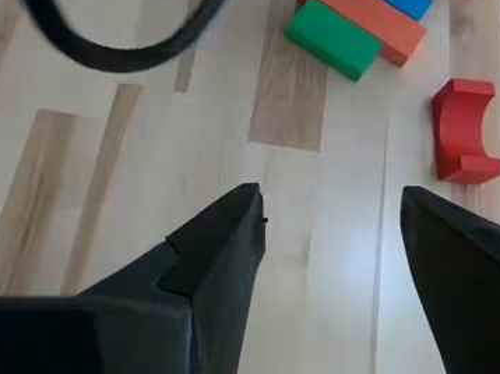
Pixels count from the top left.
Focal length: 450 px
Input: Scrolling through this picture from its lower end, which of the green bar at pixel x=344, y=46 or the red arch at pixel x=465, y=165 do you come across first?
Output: the red arch
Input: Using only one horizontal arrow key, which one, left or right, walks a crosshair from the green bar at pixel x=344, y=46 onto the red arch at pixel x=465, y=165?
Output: right
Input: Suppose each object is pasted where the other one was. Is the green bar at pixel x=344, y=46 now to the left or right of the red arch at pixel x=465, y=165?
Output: right
